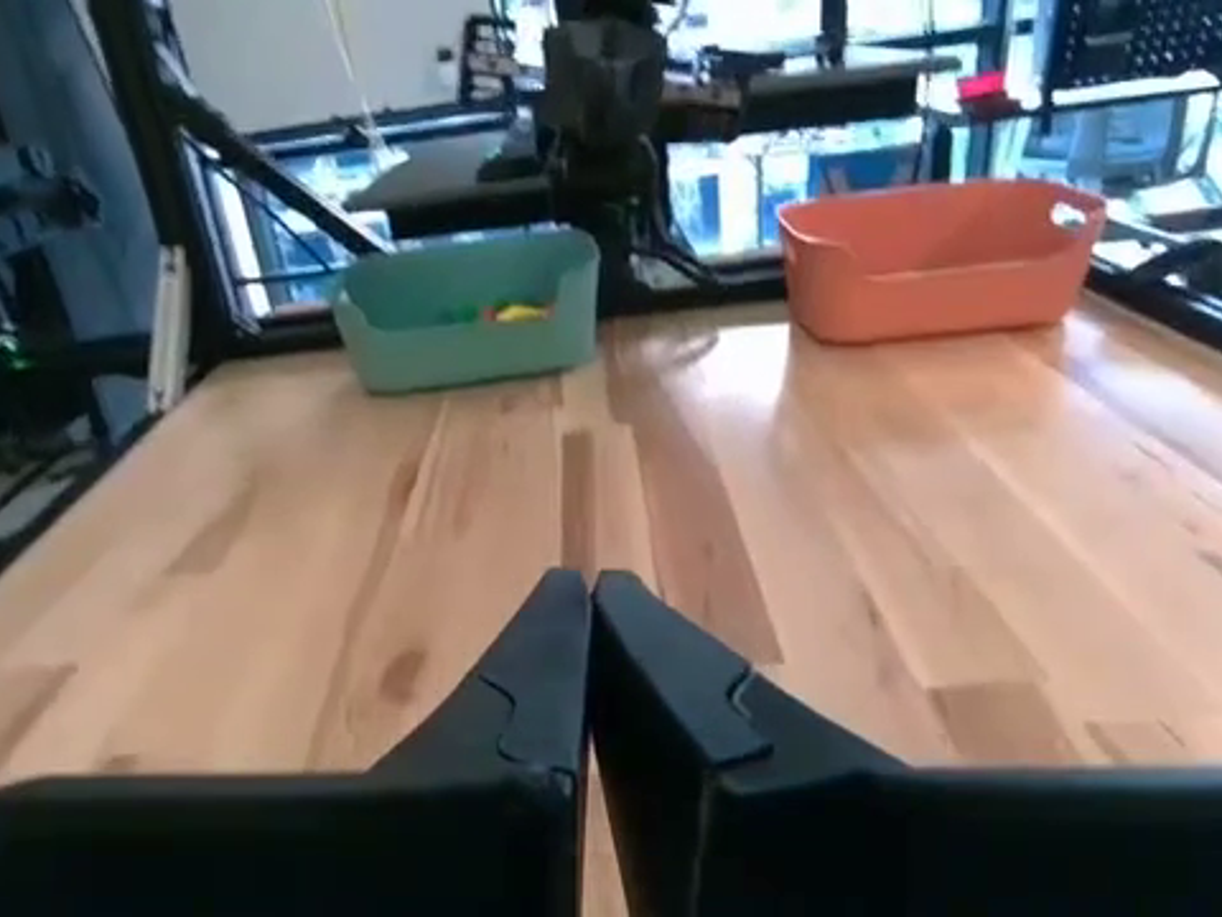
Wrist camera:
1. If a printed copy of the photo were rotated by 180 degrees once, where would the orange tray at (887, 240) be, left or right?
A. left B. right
A.
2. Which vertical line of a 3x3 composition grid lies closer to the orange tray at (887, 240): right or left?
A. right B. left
A.
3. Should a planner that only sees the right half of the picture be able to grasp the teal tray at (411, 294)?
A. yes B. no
B.
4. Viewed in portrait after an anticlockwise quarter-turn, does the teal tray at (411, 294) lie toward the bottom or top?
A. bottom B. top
A.
